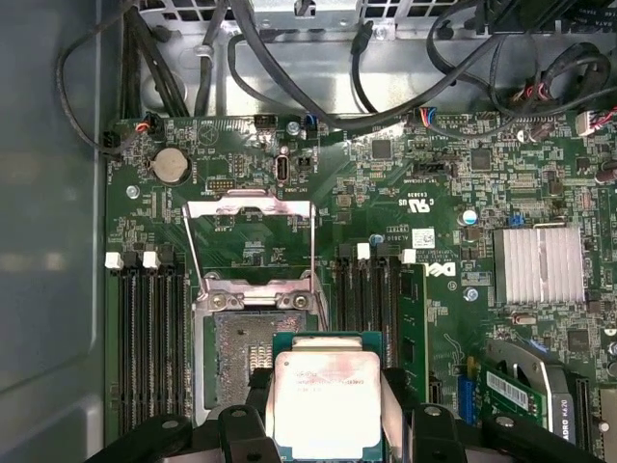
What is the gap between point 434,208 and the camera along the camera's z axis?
22.2 cm

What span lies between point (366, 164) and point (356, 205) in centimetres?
2.5

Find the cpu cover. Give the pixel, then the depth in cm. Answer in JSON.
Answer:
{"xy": [252, 203], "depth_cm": 21.9}

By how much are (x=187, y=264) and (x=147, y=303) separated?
0.031 m

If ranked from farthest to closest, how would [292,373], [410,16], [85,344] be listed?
[410,16] > [85,344] > [292,373]

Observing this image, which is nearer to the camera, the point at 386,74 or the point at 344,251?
the point at 344,251

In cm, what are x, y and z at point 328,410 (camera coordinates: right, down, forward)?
(0.9, 7.0, 15.3)

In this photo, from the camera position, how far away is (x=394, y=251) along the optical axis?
0.212m

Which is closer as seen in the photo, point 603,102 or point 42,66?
point 42,66

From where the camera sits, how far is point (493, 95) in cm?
21.6

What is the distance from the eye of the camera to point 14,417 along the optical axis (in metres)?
0.155

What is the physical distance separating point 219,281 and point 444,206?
136 mm

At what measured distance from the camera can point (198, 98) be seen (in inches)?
9.40

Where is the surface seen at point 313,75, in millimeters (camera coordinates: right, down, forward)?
(5, -101, 240)

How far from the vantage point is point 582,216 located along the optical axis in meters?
0.221

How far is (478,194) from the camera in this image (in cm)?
22.2

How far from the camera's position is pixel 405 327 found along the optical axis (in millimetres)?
203

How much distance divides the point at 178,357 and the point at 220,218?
8.2cm
